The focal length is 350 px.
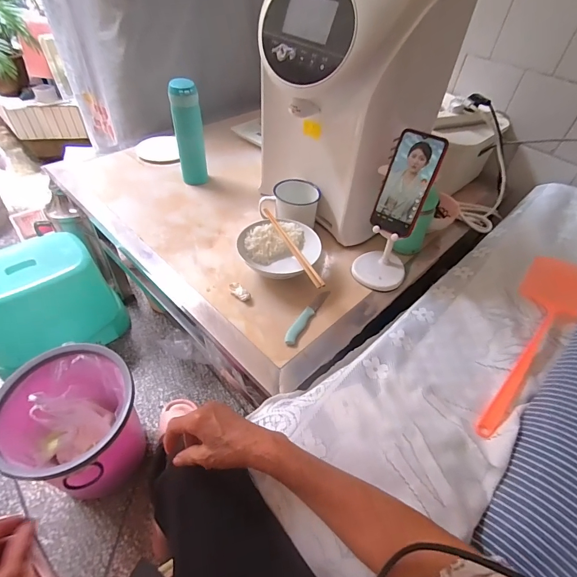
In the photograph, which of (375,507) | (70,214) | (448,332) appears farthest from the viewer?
(70,214)

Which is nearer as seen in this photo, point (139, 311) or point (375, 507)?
point (375, 507)

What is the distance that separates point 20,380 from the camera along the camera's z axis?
2.423 ft

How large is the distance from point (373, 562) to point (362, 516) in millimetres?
46

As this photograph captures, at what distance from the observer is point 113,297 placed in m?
1.150

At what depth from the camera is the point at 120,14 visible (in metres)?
0.890

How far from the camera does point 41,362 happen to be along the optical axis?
30.07 inches

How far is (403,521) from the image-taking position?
0.337 metres

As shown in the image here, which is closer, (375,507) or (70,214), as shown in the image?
(375,507)

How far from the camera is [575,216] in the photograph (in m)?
0.791

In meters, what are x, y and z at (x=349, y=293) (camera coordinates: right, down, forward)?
(0.114, 0.008, 0.653)

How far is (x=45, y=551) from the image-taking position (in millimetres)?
771

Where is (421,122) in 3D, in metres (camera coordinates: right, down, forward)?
(0.263, -0.326, 0.687)

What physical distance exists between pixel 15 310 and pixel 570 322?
1.255 metres

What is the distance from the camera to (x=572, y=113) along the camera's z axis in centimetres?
77.8

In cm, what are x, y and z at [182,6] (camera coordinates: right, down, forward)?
(-28.7, -76.3, 94.5)

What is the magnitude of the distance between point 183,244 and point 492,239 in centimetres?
65.7

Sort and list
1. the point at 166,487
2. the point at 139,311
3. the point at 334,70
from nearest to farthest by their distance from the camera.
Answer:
the point at 166,487, the point at 334,70, the point at 139,311

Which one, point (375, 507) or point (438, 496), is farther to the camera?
point (438, 496)

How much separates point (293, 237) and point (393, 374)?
12.66 inches

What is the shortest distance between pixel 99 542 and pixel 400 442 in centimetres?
77.9

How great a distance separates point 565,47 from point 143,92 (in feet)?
3.448

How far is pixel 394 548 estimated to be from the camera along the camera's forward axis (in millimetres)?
327
